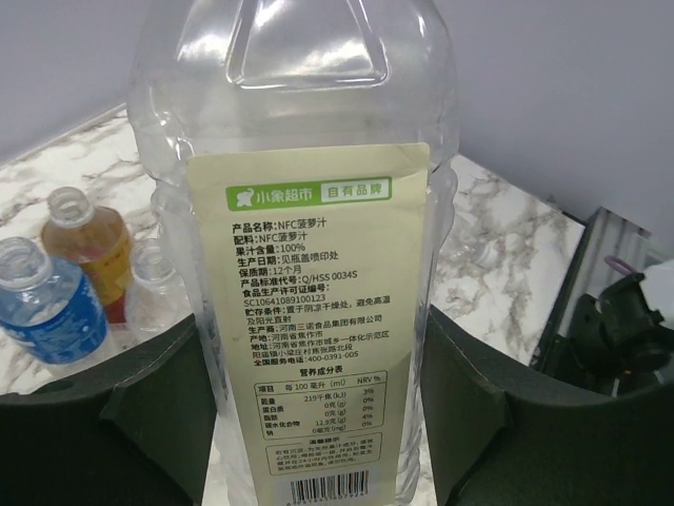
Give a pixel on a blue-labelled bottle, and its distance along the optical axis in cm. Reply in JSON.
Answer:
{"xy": [41, 308], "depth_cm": 28.1}

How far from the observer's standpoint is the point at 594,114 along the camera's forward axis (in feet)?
2.058

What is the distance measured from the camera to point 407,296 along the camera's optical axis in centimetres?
10.8

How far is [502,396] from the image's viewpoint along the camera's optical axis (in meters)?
0.067

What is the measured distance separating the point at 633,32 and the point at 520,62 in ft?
0.473

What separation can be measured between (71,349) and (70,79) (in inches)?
17.88

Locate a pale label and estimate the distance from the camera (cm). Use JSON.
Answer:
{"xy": [316, 316], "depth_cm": 10.5}

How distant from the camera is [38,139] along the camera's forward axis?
1.916 feet

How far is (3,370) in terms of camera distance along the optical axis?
41.0cm

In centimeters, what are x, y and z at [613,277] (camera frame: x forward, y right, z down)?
(63.0, 42.1, 3.0)

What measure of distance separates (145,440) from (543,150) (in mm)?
767

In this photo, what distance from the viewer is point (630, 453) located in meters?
0.042

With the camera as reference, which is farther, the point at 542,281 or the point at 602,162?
the point at 602,162

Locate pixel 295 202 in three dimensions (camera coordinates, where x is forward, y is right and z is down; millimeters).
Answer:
(92, -10, -12)

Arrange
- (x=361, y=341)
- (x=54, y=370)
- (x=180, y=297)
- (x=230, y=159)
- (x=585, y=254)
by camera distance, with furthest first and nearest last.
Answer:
(x=585, y=254), (x=54, y=370), (x=180, y=297), (x=361, y=341), (x=230, y=159)

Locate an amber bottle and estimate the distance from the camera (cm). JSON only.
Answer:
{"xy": [91, 250], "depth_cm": 34.3}

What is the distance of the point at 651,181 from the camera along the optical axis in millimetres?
644

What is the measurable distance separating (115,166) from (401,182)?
607 mm

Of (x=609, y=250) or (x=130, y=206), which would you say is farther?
(x=609, y=250)

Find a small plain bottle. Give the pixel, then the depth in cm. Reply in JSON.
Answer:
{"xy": [157, 283], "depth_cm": 28.8}

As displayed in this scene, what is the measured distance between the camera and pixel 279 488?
0.437 ft
